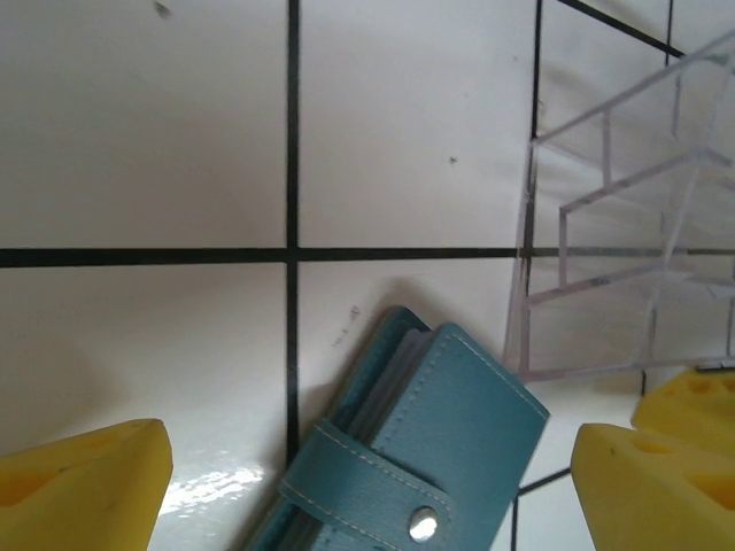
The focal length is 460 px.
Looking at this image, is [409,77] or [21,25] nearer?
[21,25]

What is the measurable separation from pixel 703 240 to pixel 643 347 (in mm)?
83

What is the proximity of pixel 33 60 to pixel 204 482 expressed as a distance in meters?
0.10

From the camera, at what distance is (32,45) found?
90mm

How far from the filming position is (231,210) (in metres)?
0.12

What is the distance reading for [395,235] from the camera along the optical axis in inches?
5.62

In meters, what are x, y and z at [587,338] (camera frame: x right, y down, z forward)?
(0.101, 0.027, 0.205)

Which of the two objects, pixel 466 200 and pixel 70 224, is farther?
pixel 466 200

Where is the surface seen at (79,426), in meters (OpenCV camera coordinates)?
(-0.064, 0.033, 0.100)

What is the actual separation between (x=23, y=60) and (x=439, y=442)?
135mm

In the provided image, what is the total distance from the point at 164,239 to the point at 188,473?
5.9 cm

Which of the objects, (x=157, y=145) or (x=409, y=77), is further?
(x=409, y=77)

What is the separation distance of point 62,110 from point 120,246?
0.03m

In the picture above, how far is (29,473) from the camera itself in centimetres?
7.0

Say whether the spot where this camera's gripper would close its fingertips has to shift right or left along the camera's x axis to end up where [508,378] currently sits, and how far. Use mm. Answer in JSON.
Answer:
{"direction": "right", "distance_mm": 45}

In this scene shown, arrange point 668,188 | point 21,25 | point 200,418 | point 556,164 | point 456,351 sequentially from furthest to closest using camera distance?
point 668,188 → point 556,164 → point 456,351 → point 200,418 → point 21,25

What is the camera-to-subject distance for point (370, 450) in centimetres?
12.1

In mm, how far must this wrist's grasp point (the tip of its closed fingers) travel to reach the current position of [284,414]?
42

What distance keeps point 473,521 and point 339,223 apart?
0.333ft

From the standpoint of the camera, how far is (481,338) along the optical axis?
0.551ft

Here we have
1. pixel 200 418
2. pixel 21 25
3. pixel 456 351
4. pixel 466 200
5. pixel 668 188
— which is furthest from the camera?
pixel 668 188

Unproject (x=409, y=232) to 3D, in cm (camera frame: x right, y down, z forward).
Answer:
(1.4, -1.5, 14.6)

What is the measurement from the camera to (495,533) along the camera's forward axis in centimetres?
14.7

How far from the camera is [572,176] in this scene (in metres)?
0.19

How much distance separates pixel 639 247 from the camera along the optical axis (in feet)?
0.73

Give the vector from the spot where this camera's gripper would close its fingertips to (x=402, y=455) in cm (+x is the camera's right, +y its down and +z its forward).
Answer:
(0.9, 1.5, 3.2)

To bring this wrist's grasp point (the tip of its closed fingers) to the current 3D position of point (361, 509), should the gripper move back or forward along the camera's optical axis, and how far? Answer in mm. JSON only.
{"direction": "forward", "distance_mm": 24}
